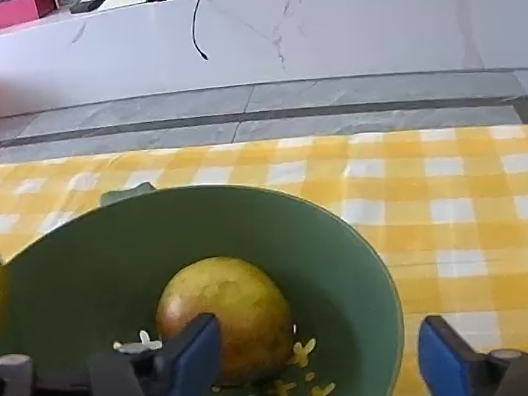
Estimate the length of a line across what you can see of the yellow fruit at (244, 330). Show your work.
Physical size ~ 6.7 cm
Endpoints: (176, 274), (284, 363)
Size in the image = sqrt((284 - 176)**2 + (363 - 274)**2) = 140 px
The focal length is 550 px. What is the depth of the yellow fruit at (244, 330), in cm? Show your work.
Depth = focal length * physical size / size in the image = 550 * 6.7 / 140 = 26.3 cm
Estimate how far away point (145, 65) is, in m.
1.655
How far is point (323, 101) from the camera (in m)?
1.535
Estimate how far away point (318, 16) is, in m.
1.561
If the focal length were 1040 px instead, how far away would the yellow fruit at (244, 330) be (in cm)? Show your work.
Depth = focal length * physical size / size in the image = 1040 * 6.7 / 140 = 49.8 cm
